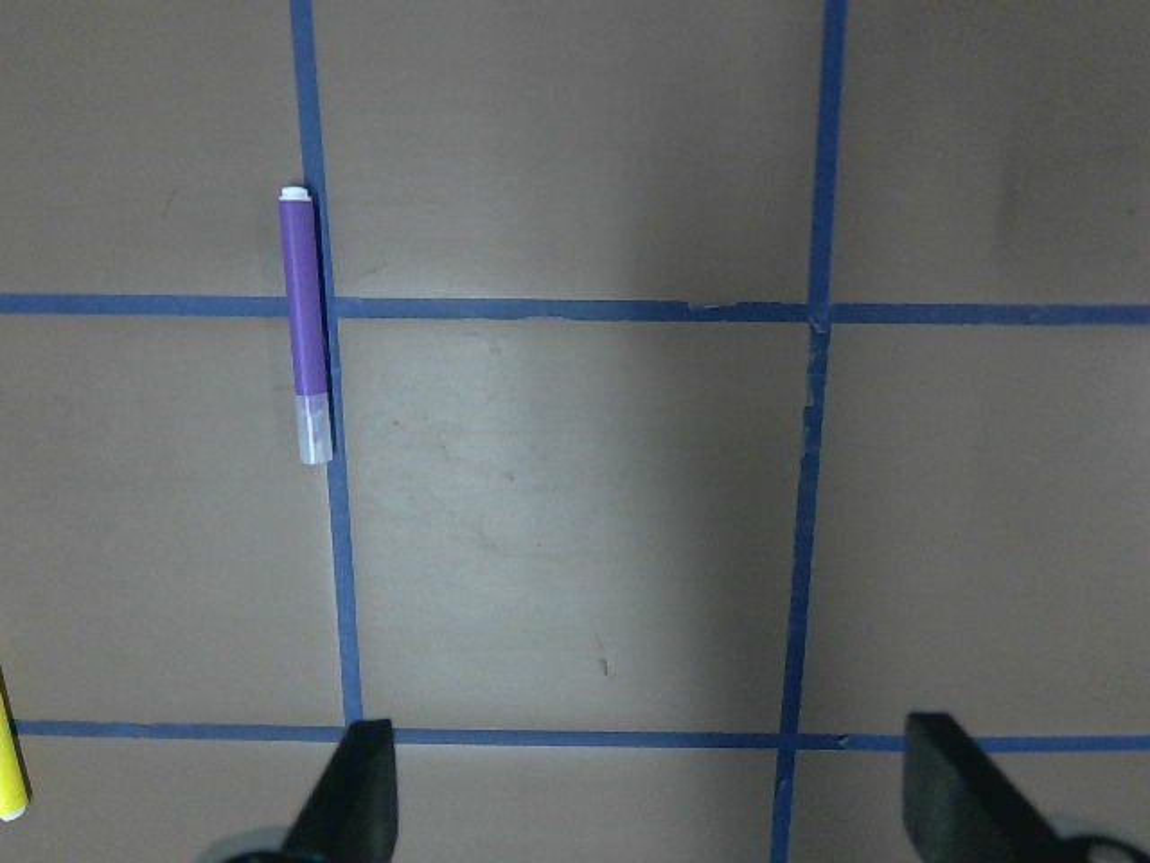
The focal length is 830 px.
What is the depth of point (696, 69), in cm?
38.0
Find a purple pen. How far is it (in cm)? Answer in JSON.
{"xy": [297, 214], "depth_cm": 38.7}
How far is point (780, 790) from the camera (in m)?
0.48
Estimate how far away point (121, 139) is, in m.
0.39
